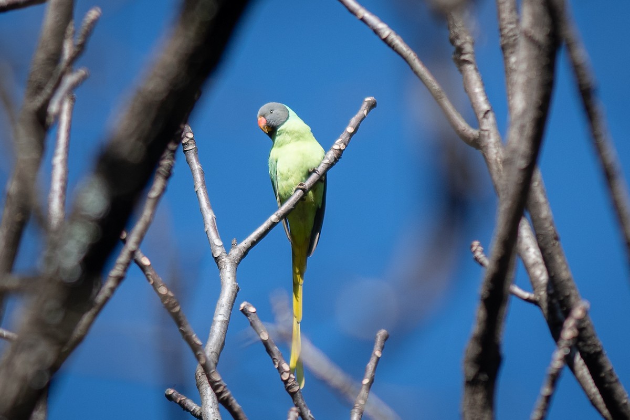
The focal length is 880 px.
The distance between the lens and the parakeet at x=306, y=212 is 110.1 centimeters.
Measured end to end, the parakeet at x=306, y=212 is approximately 35.0 centimeters.
